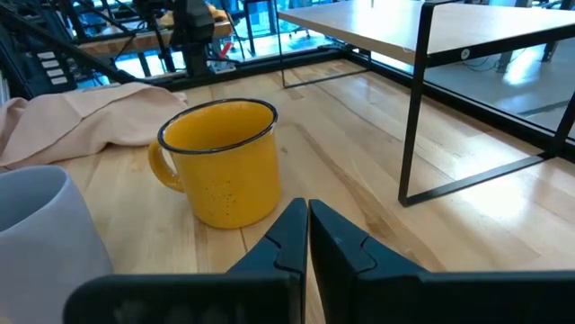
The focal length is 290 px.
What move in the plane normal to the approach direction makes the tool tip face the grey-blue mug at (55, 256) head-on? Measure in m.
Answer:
left 0.168; down 0.073
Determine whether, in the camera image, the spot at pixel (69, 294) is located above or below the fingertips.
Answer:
below
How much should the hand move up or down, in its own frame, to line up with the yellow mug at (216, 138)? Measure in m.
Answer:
down 0.032
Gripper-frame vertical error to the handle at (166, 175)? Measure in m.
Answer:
down 0.061
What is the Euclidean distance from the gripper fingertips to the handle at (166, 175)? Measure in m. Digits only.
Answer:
0.232
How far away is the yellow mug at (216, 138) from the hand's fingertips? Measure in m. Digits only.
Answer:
0.237
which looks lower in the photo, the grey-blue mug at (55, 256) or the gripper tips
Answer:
the grey-blue mug at (55, 256)
